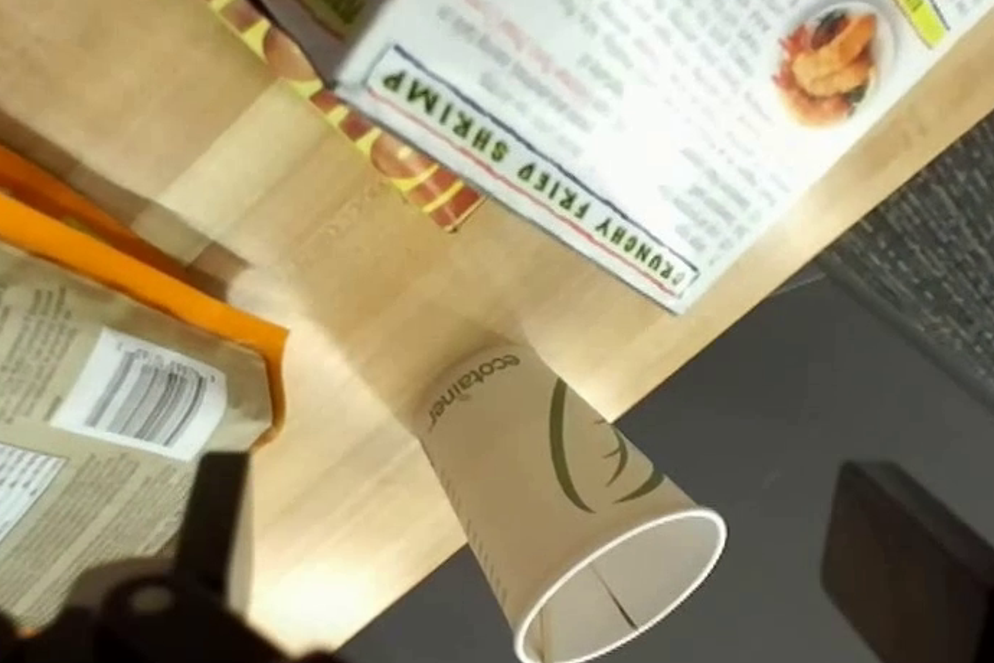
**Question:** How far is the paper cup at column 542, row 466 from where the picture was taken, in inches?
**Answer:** Roughly 15.3 inches

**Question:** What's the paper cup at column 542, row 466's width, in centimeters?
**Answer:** Roughly 7.5 centimeters

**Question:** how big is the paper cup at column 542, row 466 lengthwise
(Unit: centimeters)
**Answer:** Roughly 12.8 centimeters

